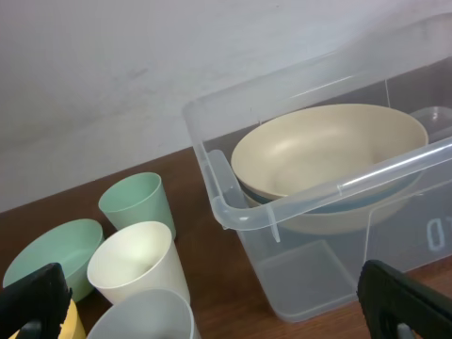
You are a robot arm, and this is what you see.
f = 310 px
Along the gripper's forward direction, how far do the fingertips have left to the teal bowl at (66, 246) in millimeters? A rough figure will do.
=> approximately 255 millimetres
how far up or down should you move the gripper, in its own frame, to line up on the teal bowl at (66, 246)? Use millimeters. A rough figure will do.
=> down by 203 millimetres
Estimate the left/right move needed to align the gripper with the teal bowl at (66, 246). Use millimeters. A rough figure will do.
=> left by 205 millimetres
